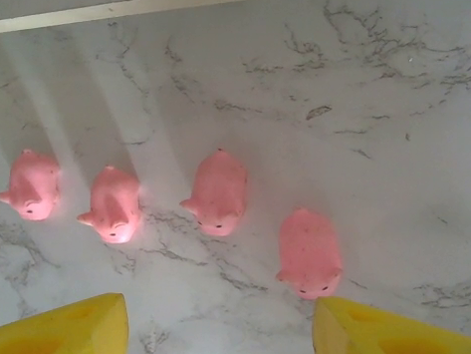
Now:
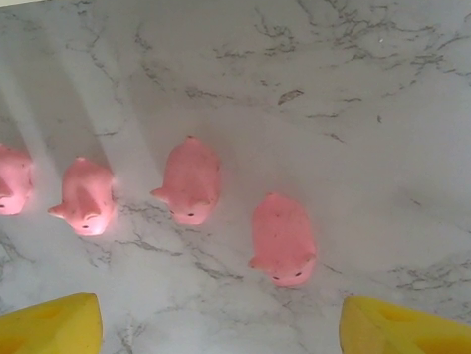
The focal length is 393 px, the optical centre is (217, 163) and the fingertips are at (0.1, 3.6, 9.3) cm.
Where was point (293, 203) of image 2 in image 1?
[321, 218]
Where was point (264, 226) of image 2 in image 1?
[292, 240]
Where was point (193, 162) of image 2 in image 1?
[223, 174]
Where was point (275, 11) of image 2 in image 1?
[305, 28]
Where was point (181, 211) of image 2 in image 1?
[209, 223]
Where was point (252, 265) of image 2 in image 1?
[280, 278]
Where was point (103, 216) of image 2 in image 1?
[130, 225]
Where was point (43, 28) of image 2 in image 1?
[73, 38]
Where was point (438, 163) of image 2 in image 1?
[466, 182]
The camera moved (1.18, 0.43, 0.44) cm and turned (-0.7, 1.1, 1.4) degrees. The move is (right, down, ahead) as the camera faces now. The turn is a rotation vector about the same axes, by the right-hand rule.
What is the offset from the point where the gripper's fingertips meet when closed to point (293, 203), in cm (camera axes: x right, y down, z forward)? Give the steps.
Match in image 1: (321, 218)
Lens distortion: small
Without the rotation = (321, 218) rotated by (0.7, -1.1, -1.4) degrees = (314, 210)
Disparity in x = 314 − 293 = 21 px
Pixels from centre = 314 − 217 = 97 px
Depth = (focal length × move right − pixels from centre × move ahead) / disparity = (393 × 1.18 − 97 × 0.44) / 21 = (463.74 − 42.68) / 21 = 421.06 / 21 = 20.1 cm
Right of the camera = (x − centre x) × depth / focal length = (293 − 217) × 20.1 / 393 = 3.9 cm
Down from the camera = (y − centre y) × depth / focal length = (203 − 163) × 20.1 / 393 = 2.0 cm
Offset = (right, down, depth) − fingertips = (3.9, 2.0, 20.1) − (0.1, 3.6, 9.3) = (3.8, -1.6, 10.8) cm
Between the fingers? no
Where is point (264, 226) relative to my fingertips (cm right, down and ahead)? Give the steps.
Match in image 1: (292, 240)
Lens distortion: small
Without the rotation = (292, 240) rotated by (0.7, -1.1, -1.4) degrees = (286, 233)
Disparity in x = 286 − 264 = 22 px
Pixels from centre = 286 − 217 = 69 px
Depth = (focal length × move right − pixels from centre × move ahead) / disparity = (393 × 1.18 − 69 × 0.44) / 22 = (463.74 − 30.36) / 22 = 433.38 / 22 = 19.7 cm
Right of the camera = (x − centre x) × depth / focal length = (264 − 217) × 19.7 / 393 = 2.4 cm
Down from the camera = (y − centre y) × depth / focal length = (226 − 163) × 19.7 / 393 = 3.2 cm
Offset = (right, down, depth) − fingertips = (2.4, 3.2, 19.7) − (0.1, 3.6, 9.3) = (2.3, -0.4, 10.4) cm
Between the fingers? no
